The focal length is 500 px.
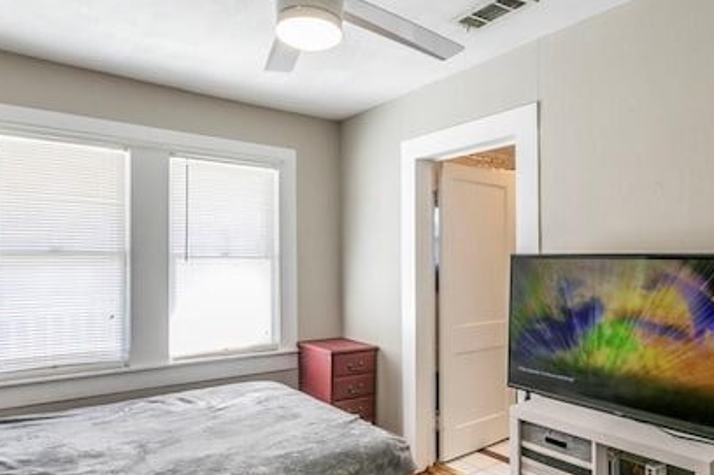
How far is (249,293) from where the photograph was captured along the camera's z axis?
3767 mm

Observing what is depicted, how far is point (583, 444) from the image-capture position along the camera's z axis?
1898 mm

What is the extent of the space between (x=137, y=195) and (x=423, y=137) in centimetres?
190

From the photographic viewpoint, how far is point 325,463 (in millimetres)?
2095

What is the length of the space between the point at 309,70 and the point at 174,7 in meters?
0.90

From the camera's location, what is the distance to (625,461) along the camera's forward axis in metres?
1.87

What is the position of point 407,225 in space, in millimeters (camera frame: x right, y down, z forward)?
(360, -82, 3421)

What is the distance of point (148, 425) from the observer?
254cm

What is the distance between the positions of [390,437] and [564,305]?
1001 mm

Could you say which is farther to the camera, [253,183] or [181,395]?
[253,183]

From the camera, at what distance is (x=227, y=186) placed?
369cm

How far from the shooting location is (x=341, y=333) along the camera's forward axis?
164 inches

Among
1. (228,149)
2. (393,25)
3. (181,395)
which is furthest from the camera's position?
(228,149)

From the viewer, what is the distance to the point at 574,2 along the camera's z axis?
2229 mm

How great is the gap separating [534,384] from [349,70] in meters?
2.07

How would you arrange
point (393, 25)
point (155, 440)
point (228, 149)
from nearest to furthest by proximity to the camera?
point (393, 25) < point (155, 440) < point (228, 149)

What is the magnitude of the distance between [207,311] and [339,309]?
1077 millimetres

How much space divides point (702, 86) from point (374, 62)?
5.48 ft

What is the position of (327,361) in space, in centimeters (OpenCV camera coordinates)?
(-20, 89, 354)

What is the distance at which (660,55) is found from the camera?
6.89ft

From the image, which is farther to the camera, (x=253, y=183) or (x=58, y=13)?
(x=253, y=183)

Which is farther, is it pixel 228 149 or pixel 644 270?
pixel 228 149

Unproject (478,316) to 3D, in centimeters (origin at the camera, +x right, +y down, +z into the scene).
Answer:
(90, 58, 361)
